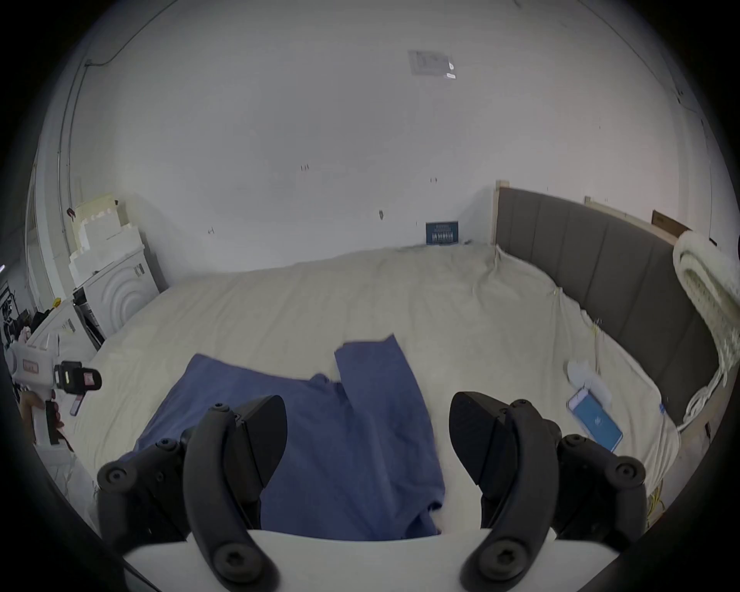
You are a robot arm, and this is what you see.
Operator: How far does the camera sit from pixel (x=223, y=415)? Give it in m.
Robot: 0.063m
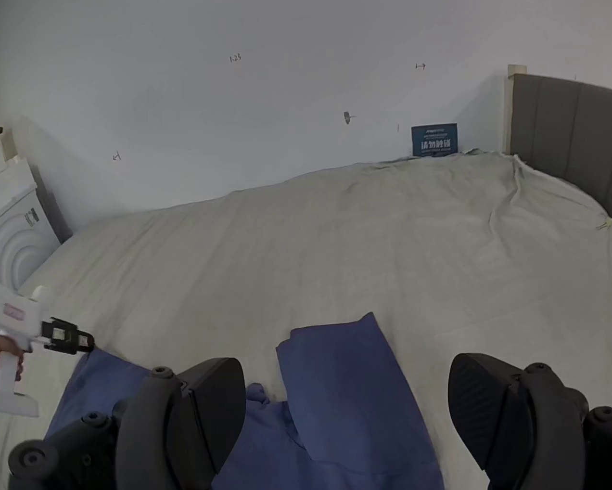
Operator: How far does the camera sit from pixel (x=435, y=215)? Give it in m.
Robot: 0.538m
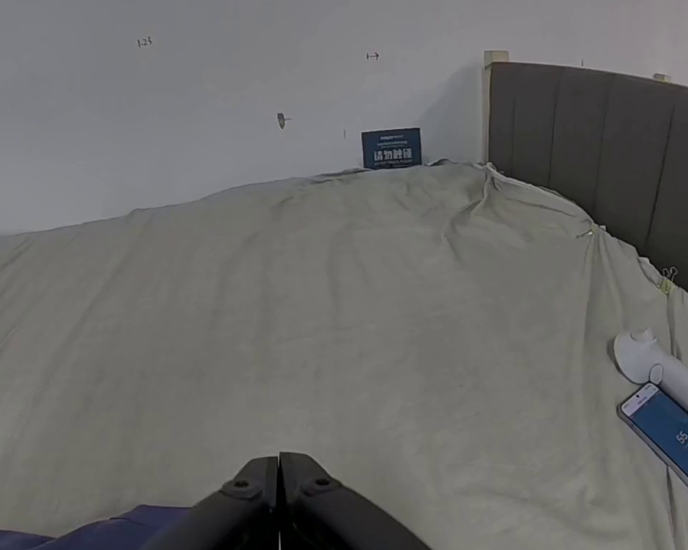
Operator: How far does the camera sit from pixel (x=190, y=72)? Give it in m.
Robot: 0.972m
